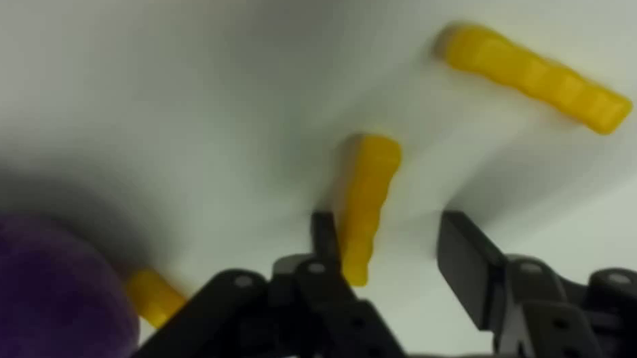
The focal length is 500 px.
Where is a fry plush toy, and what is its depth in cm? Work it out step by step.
Location: (370, 203)
Endpoints: (343, 204), (380, 214)
Size in pixels = √((380 - 343)² + (214 - 204)²) = 38 px
Actual size ≈ 1.3 cm
Distance = focal length · actual size / size in pixels = 500 · 1.3 / 38 = 17.1 cm
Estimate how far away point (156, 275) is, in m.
0.18
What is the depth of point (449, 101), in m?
0.15
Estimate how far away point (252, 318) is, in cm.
11.4
